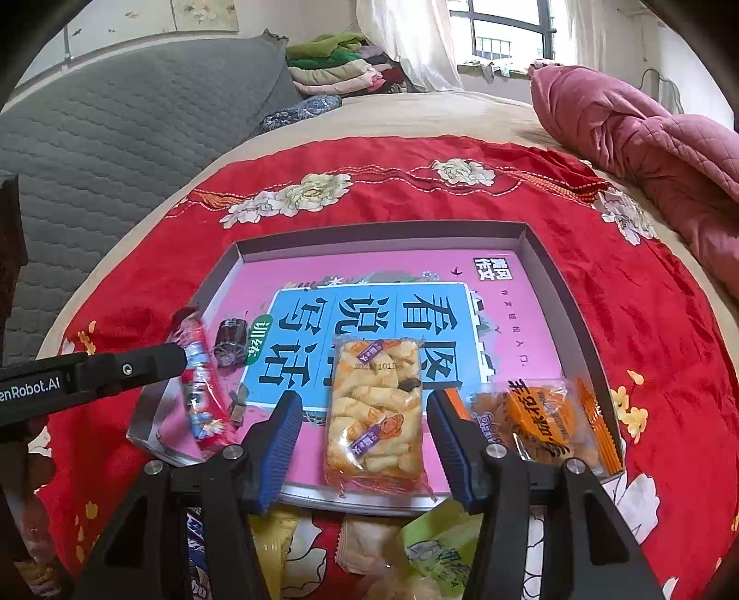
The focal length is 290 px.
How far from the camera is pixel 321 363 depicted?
0.19m

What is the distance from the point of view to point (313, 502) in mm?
107

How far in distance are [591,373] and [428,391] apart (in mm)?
105

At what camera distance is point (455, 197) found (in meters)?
0.31

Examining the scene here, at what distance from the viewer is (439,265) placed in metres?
0.24

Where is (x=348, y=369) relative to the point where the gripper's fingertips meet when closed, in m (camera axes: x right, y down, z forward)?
(-0.011, -0.012, 0.021)

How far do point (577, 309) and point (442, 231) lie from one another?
0.14 meters

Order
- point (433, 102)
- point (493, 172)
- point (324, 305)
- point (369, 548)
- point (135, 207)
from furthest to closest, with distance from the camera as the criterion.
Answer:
point (433, 102) → point (135, 207) → point (493, 172) → point (324, 305) → point (369, 548)

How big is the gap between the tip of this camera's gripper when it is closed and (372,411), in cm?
0.7

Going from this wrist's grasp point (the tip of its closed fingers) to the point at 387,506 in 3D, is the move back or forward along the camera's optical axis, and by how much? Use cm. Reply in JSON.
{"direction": "back", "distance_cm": 2.5}

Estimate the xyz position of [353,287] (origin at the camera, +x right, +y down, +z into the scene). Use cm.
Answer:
(-1.1, -3.0, 23.8)

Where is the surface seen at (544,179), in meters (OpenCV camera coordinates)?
(0.268, -0.215, 0.324)

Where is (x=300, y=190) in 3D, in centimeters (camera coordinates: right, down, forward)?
(-9.9, -19.9, 38.5)

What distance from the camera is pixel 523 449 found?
10.4 centimetres

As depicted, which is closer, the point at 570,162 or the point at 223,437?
the point at 223,437

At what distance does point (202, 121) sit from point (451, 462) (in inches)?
43.39

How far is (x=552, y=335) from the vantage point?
17.5 cm

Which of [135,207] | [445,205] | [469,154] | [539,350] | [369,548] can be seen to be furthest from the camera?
[135,207]

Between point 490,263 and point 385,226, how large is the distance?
0.10 metres

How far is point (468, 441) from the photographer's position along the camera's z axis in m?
0.08

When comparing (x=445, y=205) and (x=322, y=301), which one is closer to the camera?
(x=322, y=301)

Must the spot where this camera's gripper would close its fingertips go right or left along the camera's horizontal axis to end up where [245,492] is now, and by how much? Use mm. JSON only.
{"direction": "left", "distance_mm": 34}

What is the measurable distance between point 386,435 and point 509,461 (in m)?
0.06

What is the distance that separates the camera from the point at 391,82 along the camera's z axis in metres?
1.33

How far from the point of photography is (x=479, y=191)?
0.32 meters

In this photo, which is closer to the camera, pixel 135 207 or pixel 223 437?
pixel 223 437

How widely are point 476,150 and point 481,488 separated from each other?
51.8 centimetres
